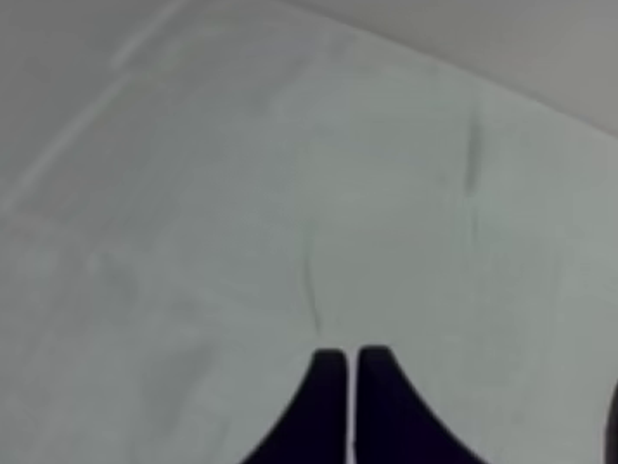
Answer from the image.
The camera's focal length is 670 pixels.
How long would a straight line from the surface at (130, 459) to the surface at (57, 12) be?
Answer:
43.4 centimeters
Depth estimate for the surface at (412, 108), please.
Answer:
57.2 centimeters
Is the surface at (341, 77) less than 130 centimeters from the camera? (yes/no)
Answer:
yes
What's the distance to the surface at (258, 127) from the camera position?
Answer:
50.1 centimeters
